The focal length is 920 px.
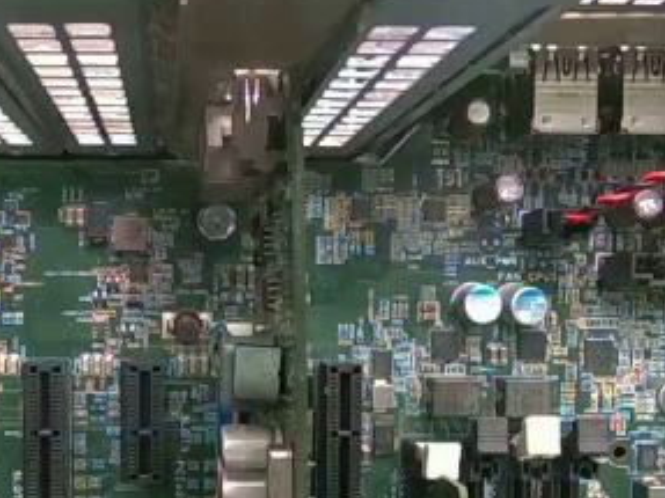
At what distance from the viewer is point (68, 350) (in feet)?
0.617

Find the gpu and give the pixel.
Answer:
[251, 459]

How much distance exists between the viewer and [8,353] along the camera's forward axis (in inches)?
7.32

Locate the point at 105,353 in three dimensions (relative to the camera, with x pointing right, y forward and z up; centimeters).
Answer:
(-4.8, 19.0, -2.2)

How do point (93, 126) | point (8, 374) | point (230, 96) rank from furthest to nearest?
point (8, 374), point (93, 126), point (230, 96)

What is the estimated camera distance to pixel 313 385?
0.646 feet

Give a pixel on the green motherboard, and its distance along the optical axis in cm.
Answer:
[119,272], 19.1 cm

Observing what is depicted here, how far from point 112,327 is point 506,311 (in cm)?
8.4

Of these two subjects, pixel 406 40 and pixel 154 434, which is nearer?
pixel 406 40

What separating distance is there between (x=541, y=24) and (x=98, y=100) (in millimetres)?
67

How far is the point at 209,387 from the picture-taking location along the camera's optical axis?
19.3 centimetres

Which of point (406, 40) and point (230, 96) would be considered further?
point (230, 96)

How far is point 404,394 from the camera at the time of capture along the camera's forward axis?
0.656 ft

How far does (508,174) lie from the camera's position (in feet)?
0.672

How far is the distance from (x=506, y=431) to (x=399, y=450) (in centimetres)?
2.5

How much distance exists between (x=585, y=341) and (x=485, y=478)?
3.8 centimetres

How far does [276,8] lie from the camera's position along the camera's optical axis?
3.99 inches

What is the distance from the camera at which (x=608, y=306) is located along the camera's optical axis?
0.684ft

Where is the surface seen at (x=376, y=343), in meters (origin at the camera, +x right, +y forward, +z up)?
(0.009, 0.200, -0.021)
